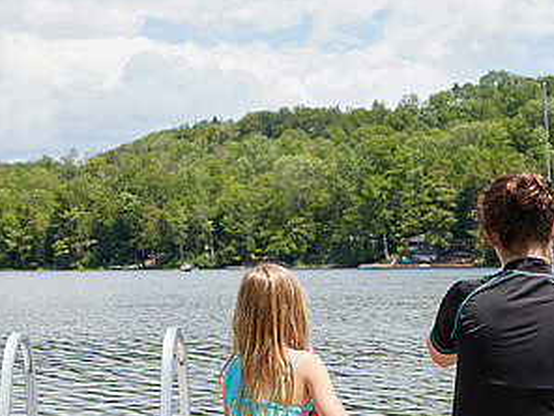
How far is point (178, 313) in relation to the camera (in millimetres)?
37729

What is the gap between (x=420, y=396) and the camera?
15434mm

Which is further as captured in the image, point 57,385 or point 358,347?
point 358,347

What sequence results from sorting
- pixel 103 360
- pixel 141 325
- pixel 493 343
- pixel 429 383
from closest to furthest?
pixel 493 343 → pixel 429 383 → pixel 103 360 → pixel 141 325

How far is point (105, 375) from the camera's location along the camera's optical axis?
18.9m

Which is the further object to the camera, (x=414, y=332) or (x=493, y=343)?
(x=414, y=332)

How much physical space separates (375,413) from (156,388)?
4483 mm

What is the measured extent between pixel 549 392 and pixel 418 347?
1933 cm

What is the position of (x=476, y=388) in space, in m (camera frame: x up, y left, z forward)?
(-0.74, -0.82, 4.11)

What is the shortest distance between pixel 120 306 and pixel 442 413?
31.6 m

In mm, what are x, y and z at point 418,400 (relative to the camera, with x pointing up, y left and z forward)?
(-2877, -2116, 15056)

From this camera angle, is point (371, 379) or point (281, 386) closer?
point (281, 386)

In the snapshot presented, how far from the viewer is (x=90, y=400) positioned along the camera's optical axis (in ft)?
51.5

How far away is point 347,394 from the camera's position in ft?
51.8

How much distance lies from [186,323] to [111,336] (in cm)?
496

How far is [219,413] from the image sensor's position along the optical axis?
1437 centimetres

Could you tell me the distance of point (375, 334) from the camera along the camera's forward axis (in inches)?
1050

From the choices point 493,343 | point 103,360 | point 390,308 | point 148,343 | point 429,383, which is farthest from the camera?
point 390,308

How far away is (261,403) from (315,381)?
10.9 inches

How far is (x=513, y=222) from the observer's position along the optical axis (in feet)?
13.6

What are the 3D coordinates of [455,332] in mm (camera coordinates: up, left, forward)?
(-515, -739, 4155)

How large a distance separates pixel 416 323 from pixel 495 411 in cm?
2655

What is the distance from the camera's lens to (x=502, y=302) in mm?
4066
